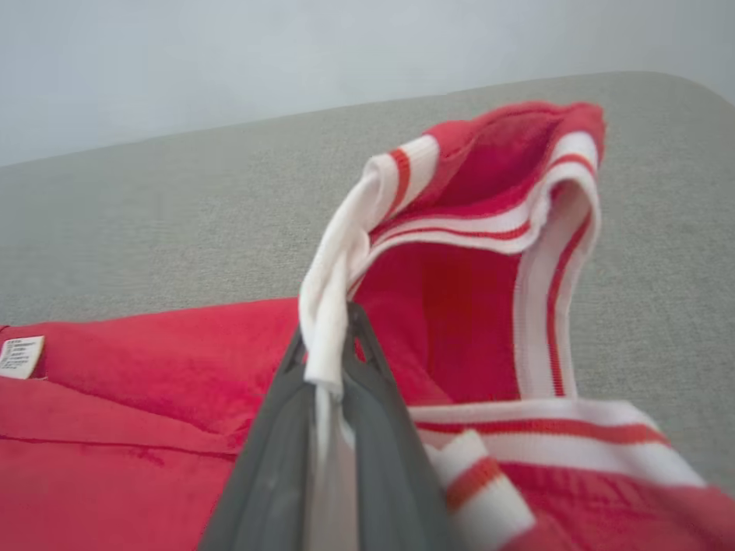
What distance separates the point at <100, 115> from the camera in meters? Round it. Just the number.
0.58
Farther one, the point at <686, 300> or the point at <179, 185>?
point at <179, 185>
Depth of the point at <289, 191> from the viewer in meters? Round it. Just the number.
0.30
